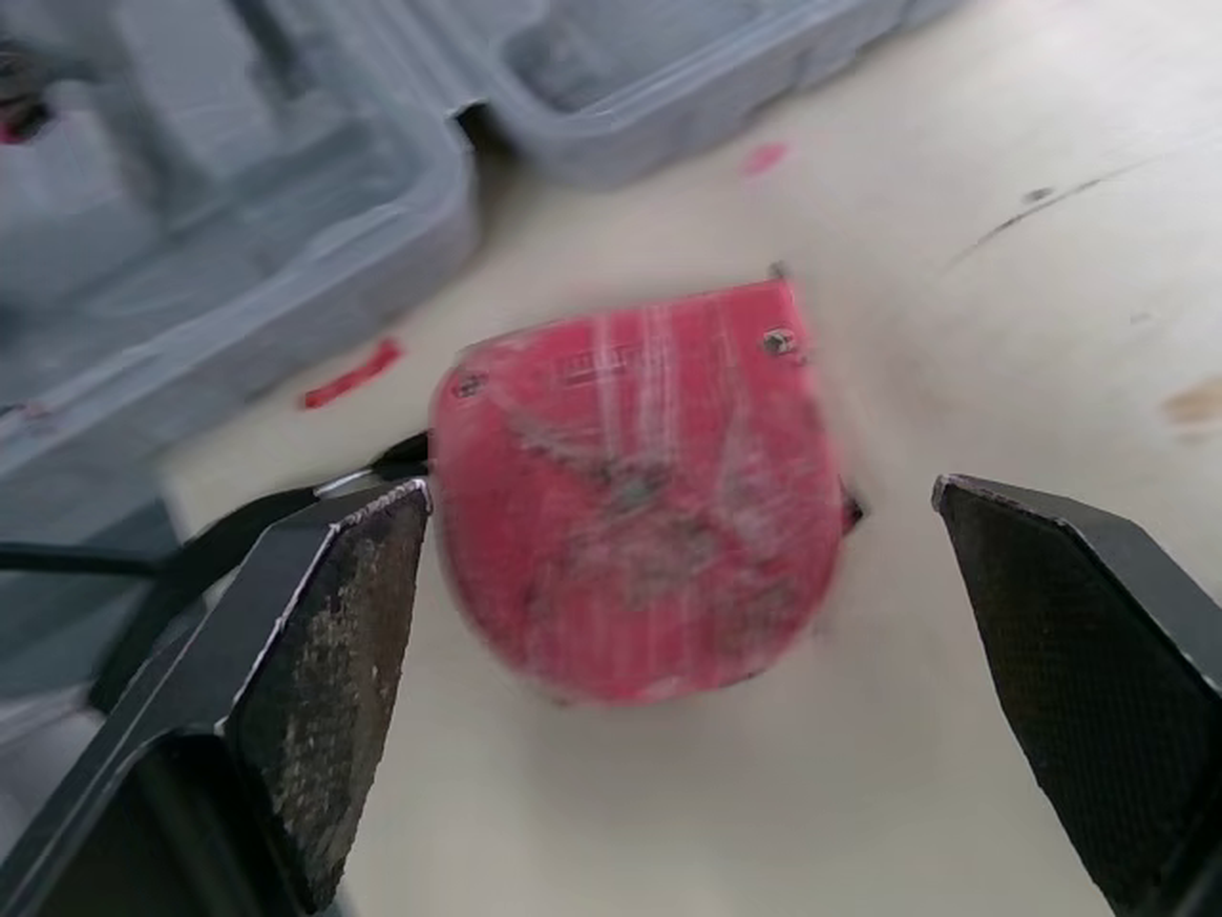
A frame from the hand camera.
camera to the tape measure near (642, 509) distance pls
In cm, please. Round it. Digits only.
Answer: 10
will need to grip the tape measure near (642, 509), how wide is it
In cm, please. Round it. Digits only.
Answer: 5
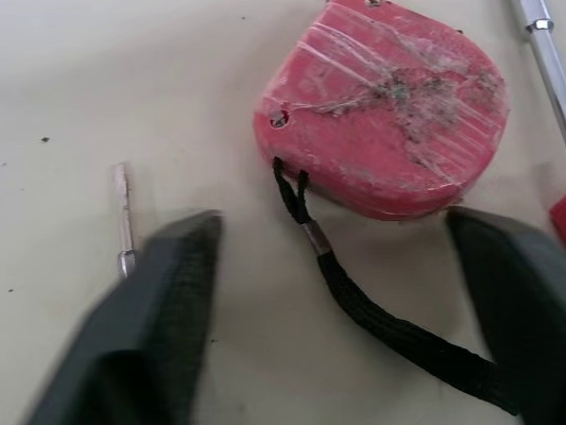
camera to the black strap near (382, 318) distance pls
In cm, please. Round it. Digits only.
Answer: 9
